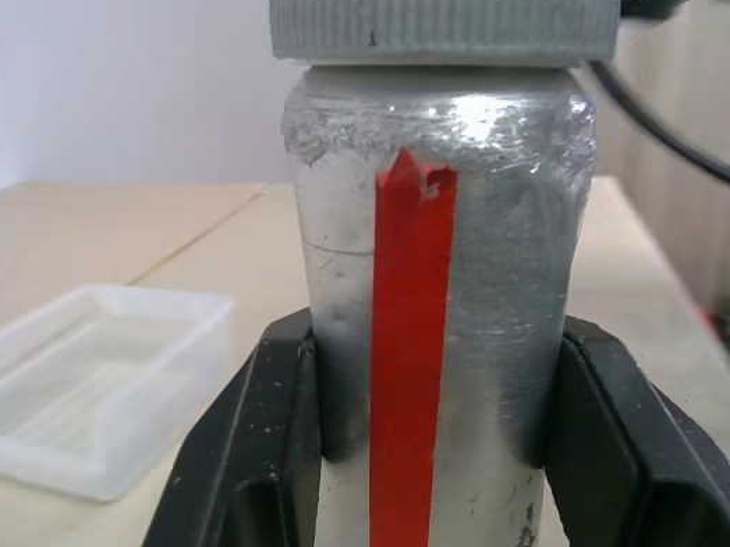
<question>Which of the silver-grey jar at pixel 435,376 and pixel 705,363 is at the greater distance from the camera?</question>
<answer>Pixel 705,363.</answer>
<question>How far away does the grey ribbed lid at pixel 445,21 sit from the point where this was shot?</question>
<answer>6.0 centimetres.</answer>
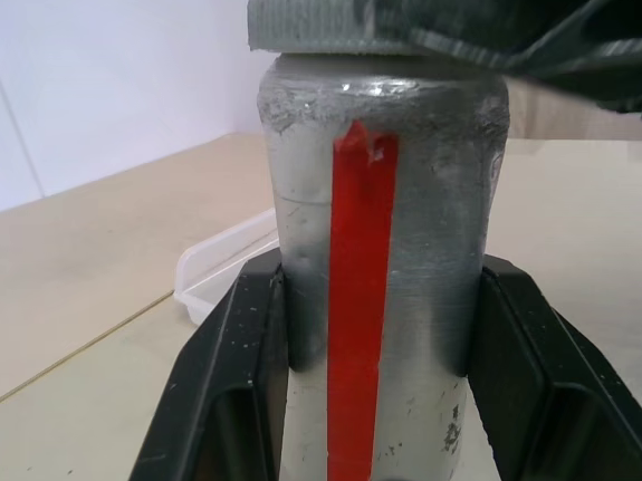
<question>Which of pixel 350,96 and pixel 338,442 is at the greater distance from the camera?</question>
<answer>Pixel 338,442.</answer>
<question>How far away does the jar at pixel 380,257 sit from the point where this was shot?</question>
<answer>6.8 centimetres.</answer>
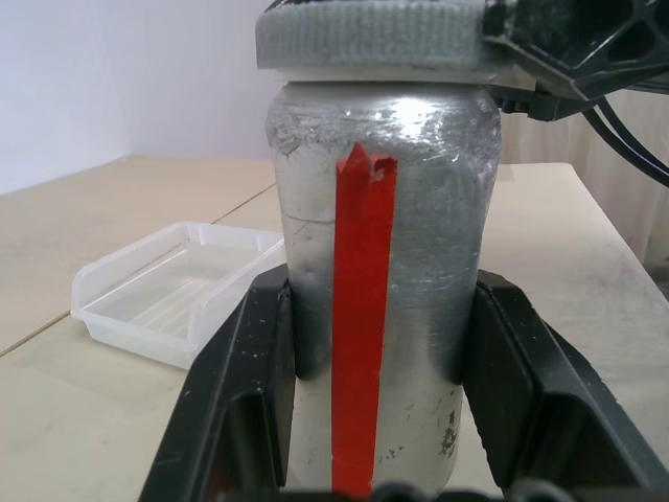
<question>Which of pixel 94,448 and pixel 440,278 is at the greater distance from the camera?</question>
<answer>Pixel 94,448.</answer>
<question>How far away does pixel 415,377 sit from the point where this was shot?</question>
<answer>7.9 centimetres.</answer>
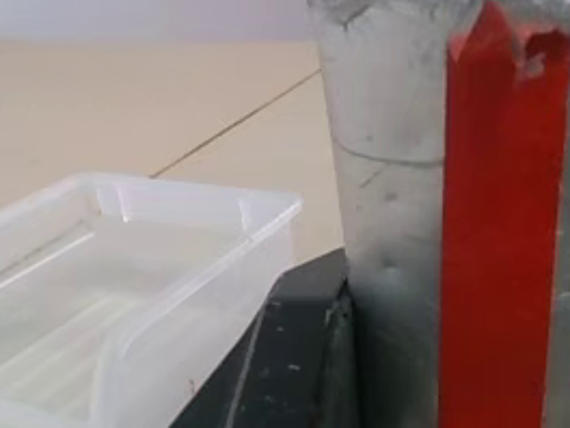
<question>Which of the upright jar at pixel 543,247 and pixel 5,266 is at the greater distance from the camera?</question>
<answer>Pixel 5,266.</answer>
<question>How far away does pixel 517,416 sit from the point where this was shot?</question>
<answer>7.0 centimetres.</answer>
